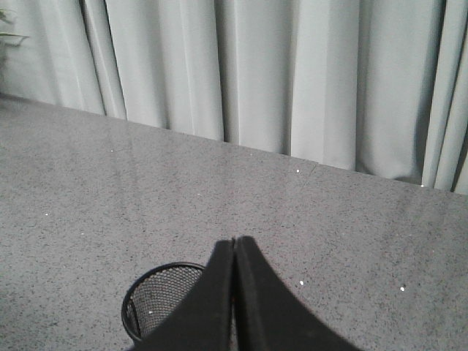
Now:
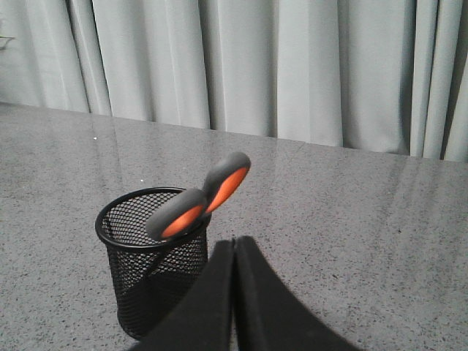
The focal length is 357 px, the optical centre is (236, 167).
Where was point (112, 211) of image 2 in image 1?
[136, 292]
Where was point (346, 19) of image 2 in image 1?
[367, 45]
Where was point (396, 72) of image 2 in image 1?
[414, 102]
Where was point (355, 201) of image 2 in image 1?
[363, 244]
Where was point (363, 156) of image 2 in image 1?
[374, 183]
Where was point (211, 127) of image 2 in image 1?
[225, 139]
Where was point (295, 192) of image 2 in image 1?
[306, 230]
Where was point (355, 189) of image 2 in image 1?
[364, 229]
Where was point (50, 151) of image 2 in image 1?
[69, 165]
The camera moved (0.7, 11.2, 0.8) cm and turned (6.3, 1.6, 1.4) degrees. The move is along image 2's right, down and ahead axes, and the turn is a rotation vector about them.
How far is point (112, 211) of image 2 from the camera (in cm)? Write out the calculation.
Same point in image 1: (136, 292)
Lens distortion: small
Corrected for the turn = (136, 292) rotated by (-6.3, -1.6, -1.4) degrees = (124, 342)
Disparity in y = 342 - 211 = 131 px
Pixels from centre = 342 - 167 = 175 px
Depth = (focal length * move down - pixels from centre * move ahead) / disparity = (357 * 11.2 - 175 * 0.8) / 131 = (3998.4 - 140) / 131 = 3858.4 / 131 = 29.5 cm
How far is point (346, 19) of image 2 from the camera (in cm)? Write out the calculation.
Same point in image 1: (367, 45)
Lens distortion: small
Corrected for the turn = (367, 45) rotated by (-6.3, -1.6, -1.4) degrees = (350, 85)
Disparity in y = 85 - 19 = 66 px
Pixels from centre = 85 - 167 = -82 px
Depth = (focal length * move down - pixels from centre * move ahead) / disparity = (357 * 11.2 - (-82) * 0.8) / 66 = (3998.4 - (-65.6)) / 66 = 4064 / 66 = 61.6 cm
